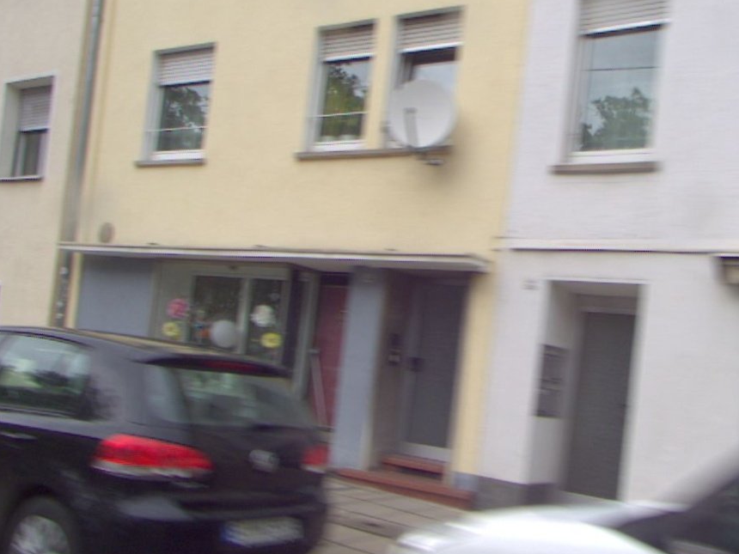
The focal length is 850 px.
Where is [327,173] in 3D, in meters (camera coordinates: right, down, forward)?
(-0.46, -1.14, 10.38)

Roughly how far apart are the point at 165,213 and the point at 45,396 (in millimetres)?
7353

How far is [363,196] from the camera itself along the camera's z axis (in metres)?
9.98

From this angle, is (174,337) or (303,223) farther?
(174,337)

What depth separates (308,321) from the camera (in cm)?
1065

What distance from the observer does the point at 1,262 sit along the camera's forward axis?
46.2 ft

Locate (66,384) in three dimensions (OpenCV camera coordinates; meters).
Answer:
(-1.74, 0.62, 5.21)

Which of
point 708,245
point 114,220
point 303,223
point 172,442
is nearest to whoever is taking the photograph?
point 172,442

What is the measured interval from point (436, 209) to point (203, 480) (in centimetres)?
531

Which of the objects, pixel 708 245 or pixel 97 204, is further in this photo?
pixel 97 204

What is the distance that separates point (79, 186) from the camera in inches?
517

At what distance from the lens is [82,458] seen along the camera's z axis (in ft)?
15.0

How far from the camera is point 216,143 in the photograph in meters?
11.7

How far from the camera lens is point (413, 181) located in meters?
9.55

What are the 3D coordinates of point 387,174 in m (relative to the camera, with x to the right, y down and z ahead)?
(0.23, -1.09, 9.77)

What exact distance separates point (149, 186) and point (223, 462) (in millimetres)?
8352

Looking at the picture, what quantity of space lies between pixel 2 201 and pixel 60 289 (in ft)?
6.78

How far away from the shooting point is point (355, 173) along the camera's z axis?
10095 millimetres

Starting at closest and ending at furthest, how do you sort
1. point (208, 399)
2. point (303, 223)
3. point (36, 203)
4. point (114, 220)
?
point (208, 399), point (303, 223), point (114, 220), point (36, 203)

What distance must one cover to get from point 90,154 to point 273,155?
3532 millimetres

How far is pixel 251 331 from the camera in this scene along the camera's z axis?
11624 millimetres

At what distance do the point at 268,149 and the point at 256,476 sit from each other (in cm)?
687
